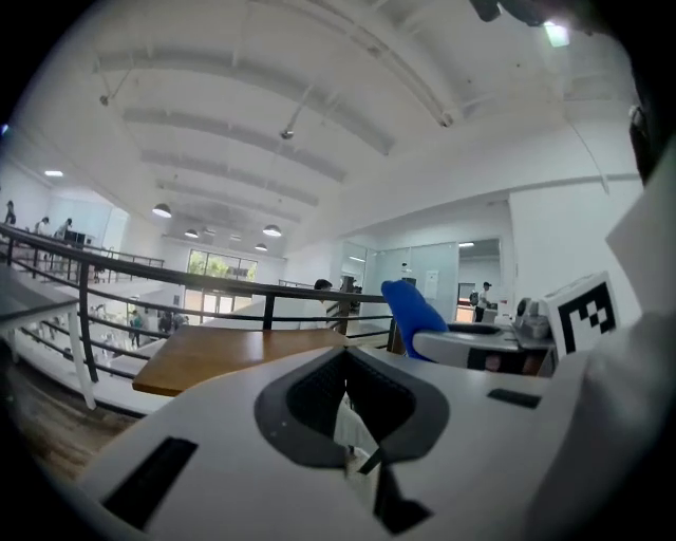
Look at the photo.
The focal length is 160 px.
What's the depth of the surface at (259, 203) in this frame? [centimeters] About 456.0 centimeters.
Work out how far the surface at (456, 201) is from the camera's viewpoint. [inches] About 59.2 inches.
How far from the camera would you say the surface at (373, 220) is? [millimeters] About 2586 millimeters.
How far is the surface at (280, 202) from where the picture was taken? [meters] About 4.509 meters.
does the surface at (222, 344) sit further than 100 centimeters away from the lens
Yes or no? No.
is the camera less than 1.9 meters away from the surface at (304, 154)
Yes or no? No.
